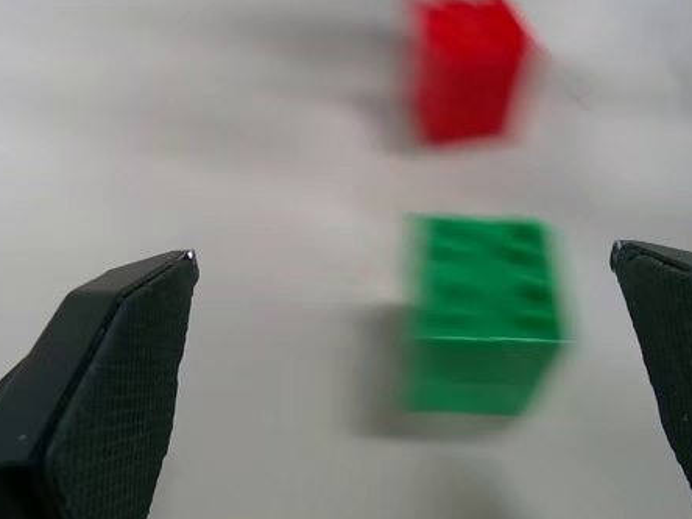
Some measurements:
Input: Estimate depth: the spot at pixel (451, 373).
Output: 130 mm.
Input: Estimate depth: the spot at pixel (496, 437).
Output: 140 mm.
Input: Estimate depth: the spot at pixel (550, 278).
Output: 128 mm.
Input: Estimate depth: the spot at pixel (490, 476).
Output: 135 mm.
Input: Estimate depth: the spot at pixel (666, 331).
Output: 86 mm.
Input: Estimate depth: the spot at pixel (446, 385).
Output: 133 mm.
